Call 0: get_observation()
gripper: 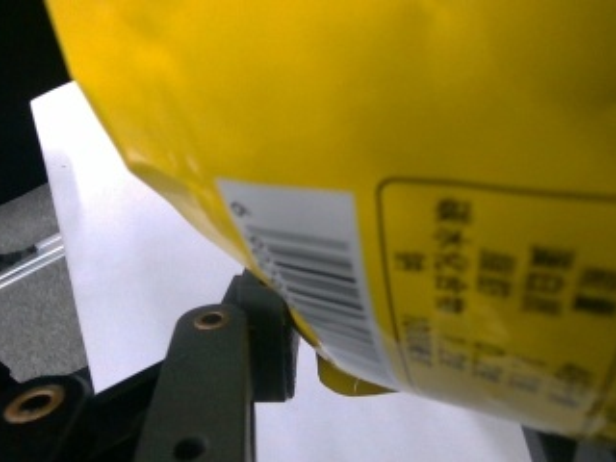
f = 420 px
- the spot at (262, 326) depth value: 87 mm
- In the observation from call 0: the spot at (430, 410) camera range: 151 mm
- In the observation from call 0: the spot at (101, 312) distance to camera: 213 mm
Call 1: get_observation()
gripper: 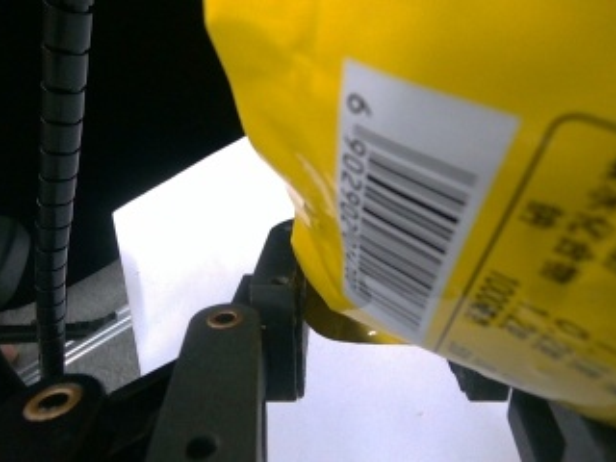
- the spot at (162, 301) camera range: 306 mm
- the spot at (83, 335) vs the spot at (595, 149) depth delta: 1306 mm
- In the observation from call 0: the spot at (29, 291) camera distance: 1172 mm
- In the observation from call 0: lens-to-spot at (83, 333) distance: 207 mm
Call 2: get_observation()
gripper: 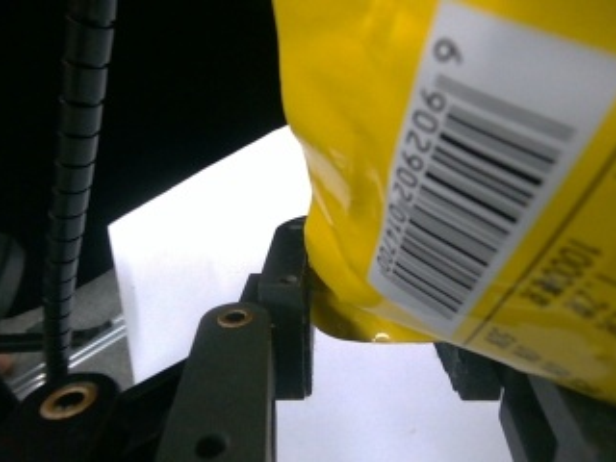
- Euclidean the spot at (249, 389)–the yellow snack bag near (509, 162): 45 mm
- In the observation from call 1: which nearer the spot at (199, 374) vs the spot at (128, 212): the spot at (199, 374)
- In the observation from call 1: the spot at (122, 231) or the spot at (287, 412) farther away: the spot at (122, 231)
